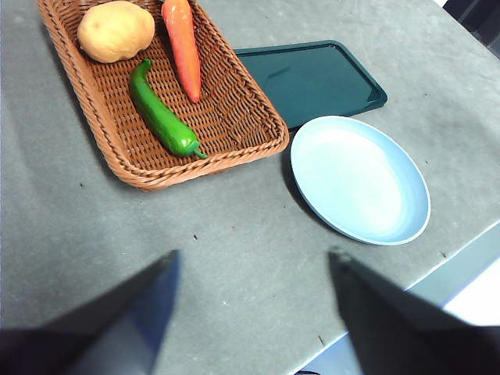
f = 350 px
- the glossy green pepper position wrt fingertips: Left 10.1cm, up 1.1cm and forward 26.6cm
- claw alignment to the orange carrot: Left 8.9cm and up 8.2cm
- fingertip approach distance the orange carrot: 35.8cm
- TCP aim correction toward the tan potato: Left 15.6cm and up 9.7cm
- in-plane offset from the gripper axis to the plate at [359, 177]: Right 14.2cm and down 8.5cm
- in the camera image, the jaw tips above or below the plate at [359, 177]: Below
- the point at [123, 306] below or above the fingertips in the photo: Below
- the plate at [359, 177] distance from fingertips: 38.4cm
